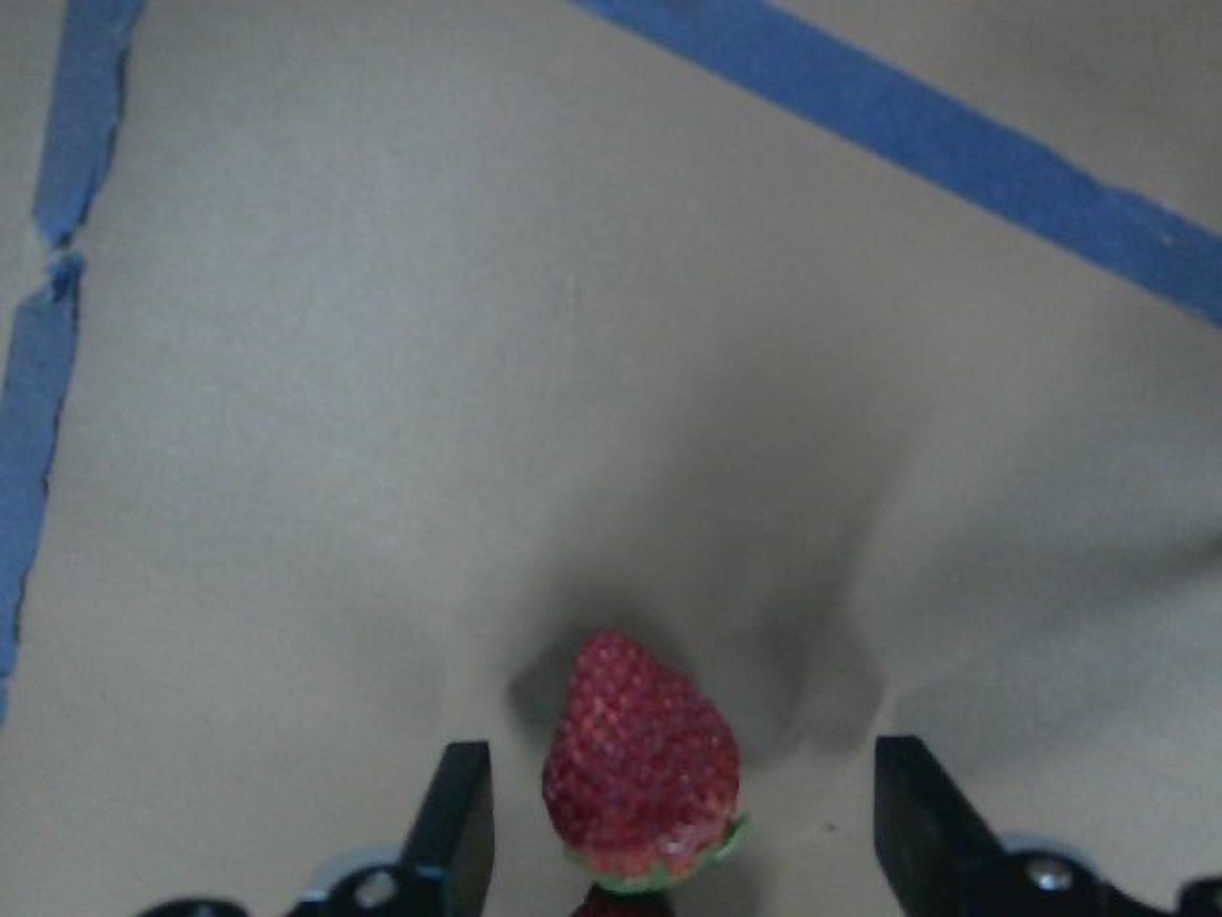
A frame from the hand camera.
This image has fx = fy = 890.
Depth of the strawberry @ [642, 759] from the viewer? 13 cm from the camera.
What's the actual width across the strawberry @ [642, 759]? Probably around 3 cm.
